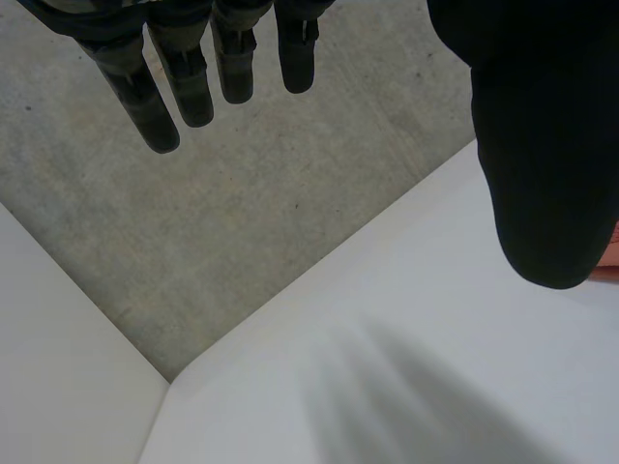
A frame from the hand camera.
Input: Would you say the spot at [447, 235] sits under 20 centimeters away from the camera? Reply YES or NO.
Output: NO
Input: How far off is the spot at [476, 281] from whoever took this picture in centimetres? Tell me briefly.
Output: The spot at [476, 281] sits about 31.2 centimeters away.
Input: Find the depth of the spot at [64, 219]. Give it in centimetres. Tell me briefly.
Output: Maybe 59.8 centimeters.
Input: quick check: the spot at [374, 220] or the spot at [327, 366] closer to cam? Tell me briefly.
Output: The spot at [327, 366] is in front.
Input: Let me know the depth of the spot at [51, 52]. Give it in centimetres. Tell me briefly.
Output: Approximately 56.7 centimeters.
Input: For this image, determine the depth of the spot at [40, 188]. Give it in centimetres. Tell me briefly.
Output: Around 58.7 centimeters.
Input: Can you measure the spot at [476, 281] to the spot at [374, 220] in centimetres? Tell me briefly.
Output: Around 34.3 centimeters.
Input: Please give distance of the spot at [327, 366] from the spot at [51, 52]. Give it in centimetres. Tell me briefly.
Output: Looks like 60.8 centimeters.
